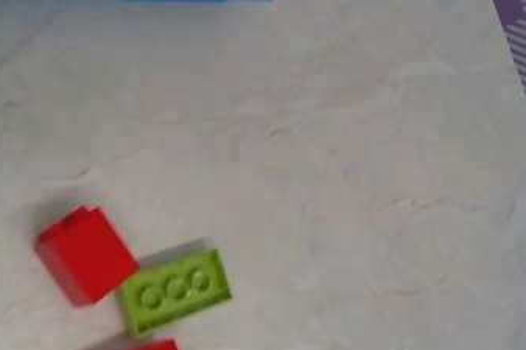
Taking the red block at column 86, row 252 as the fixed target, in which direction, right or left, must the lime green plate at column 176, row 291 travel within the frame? left
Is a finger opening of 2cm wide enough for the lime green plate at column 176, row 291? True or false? false
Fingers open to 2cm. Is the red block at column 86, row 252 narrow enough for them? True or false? false
